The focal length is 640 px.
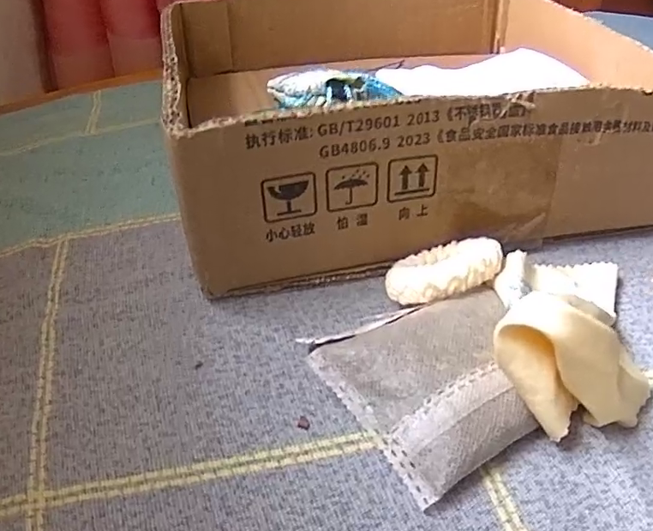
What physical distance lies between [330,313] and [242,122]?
84 millimetres

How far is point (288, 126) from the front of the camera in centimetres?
22.0

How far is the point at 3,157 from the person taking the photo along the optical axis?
1.265ft

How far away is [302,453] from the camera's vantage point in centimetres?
19.9

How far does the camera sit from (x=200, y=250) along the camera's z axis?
0.242 m

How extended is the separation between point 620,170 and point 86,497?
0.254m

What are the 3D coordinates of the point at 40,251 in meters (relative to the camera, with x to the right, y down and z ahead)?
(-0.140, -0.012, 0.295)

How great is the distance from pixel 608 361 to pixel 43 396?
199 millimetres

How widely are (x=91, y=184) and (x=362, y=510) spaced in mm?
251

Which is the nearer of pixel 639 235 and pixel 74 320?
pixel 74 320

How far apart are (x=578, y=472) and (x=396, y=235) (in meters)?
0.119

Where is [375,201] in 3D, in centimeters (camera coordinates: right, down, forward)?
(1.9, -2.5, 24.9)

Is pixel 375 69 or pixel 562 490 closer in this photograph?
pixel 562 490

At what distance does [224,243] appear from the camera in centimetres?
24.2

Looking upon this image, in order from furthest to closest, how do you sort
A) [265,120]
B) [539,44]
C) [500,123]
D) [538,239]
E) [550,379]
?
[539,44] > [538,239] > [500,123] > [265,120] > [550,379]

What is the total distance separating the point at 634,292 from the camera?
0.264 meters

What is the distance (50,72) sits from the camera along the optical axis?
2.642ft

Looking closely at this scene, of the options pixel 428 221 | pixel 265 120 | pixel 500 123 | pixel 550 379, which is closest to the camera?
pixel 550 379

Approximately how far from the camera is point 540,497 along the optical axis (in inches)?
7.18

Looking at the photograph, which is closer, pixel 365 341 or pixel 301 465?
pixel 301 465

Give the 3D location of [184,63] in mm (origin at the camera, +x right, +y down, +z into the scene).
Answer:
(-96, -142, 420)

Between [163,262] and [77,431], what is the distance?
0.314 ft

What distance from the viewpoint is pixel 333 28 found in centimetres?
44.5
